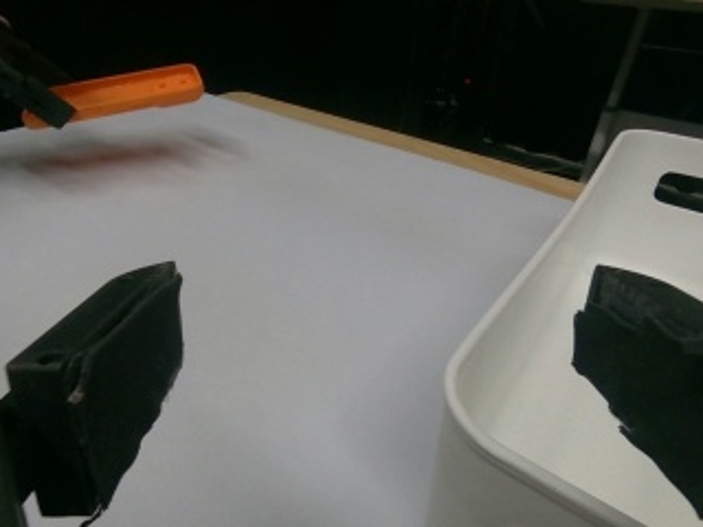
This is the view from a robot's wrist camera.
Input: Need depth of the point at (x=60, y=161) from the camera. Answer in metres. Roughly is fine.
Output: 0.45 m
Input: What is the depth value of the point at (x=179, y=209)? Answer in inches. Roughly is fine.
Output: 15 in
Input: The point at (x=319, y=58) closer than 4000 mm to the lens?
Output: Yes
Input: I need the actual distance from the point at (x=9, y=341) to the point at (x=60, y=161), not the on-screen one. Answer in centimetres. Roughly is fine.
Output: 26 cm
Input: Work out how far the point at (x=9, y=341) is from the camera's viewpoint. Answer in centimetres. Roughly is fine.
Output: 25 cm
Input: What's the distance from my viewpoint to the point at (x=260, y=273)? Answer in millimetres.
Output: 314 mm
